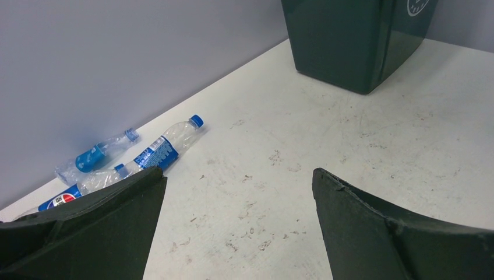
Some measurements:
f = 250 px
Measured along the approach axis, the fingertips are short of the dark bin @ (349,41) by 14.7 inches.
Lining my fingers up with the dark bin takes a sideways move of 7.9 inches right.
